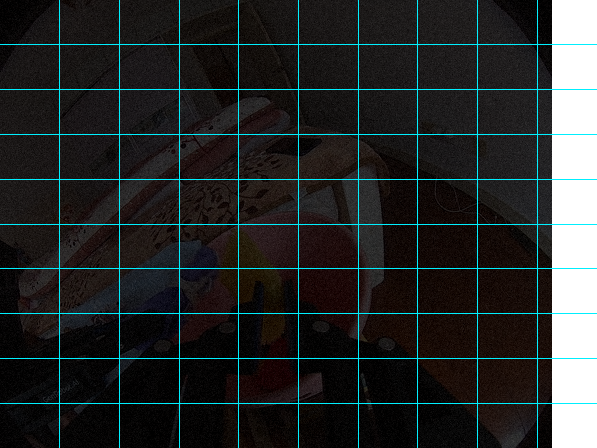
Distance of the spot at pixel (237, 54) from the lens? 245.4 cm
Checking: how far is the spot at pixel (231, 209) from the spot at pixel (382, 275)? 54.6 cm
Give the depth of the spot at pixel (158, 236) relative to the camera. 44.0 cm
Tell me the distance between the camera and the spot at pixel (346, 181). 42.3 cm
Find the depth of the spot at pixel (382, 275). 65.3 cm
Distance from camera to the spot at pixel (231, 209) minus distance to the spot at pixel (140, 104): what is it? -140.1 cm
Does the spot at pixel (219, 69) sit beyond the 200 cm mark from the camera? yes
